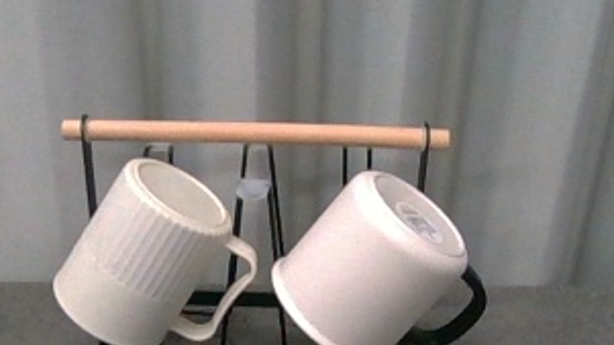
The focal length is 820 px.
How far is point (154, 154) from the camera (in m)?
0.57
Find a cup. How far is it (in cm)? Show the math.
Position in the image: (125, 282)
Edges: (112, 343), (207, 191)
Size in pixels = sqrt((207 - 112)^2 + (343 - 191)^2) = 179 px
Physical size: about 11.3 cm
Depth = focal length * physical size / size in pixels = 820 * 11.3 / 179 = 51.8 cm
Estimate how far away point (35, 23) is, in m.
0.59
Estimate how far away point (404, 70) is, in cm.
61.4
